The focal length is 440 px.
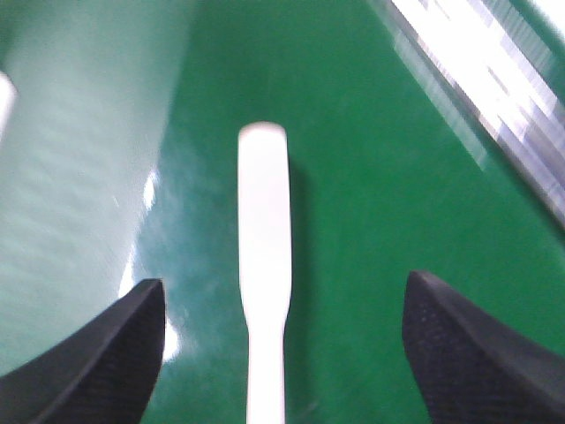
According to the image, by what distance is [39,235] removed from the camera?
1.222 feet

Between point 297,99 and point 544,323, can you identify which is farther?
point 297,99

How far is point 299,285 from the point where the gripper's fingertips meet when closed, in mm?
247

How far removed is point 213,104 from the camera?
41.6 cm

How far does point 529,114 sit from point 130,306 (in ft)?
1.424

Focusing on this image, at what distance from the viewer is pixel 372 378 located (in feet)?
1.124

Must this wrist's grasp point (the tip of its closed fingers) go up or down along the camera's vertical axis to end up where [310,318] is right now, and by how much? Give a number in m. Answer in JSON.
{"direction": "down", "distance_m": 0.068}

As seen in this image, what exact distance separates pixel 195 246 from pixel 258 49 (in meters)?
0.206

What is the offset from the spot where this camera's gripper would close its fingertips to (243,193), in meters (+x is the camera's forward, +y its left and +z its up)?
(0.206, 0.030, 0.033)

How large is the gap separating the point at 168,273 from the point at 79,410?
0.300 metres

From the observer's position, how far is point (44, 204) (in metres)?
0.381

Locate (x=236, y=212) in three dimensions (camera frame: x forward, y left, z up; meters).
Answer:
(0.382, 0.041, -0.013)

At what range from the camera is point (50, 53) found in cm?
42.9

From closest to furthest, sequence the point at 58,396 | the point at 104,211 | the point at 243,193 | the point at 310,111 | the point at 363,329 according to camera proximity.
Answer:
the point at 58,396 → the point at 243,193 → the point at 363,329 → the point at 104,211 → the point at 310,111

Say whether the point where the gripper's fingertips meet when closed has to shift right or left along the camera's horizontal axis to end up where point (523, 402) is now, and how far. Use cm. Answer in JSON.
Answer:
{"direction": "right", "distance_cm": 3.6}

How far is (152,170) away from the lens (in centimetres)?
39.3

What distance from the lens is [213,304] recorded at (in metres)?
0.357

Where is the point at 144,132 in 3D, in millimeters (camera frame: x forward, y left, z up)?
(405, 128, 60)

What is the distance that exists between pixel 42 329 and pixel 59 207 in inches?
4.00

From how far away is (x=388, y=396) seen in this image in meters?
0.339

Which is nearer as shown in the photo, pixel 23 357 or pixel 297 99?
pixel 23 357

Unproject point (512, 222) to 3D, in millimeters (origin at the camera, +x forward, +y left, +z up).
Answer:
(385, -200, -22)

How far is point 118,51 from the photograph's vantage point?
432 mm

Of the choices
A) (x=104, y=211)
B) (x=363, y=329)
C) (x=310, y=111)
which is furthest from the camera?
(x=310, y=111)

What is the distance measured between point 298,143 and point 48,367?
0.344 m

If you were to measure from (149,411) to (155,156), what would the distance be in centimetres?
21.0

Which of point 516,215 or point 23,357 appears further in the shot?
point 516,215
